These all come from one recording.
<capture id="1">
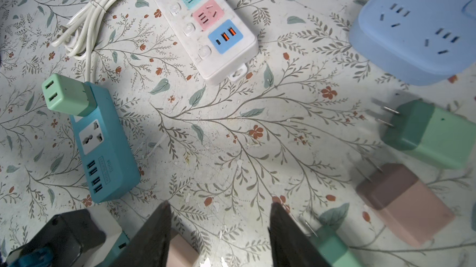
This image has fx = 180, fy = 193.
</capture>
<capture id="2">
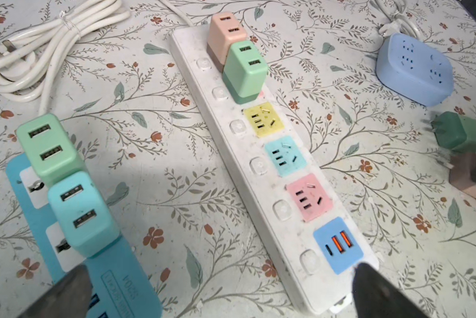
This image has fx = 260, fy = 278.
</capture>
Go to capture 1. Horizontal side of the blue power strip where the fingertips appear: right
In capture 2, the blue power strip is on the left.
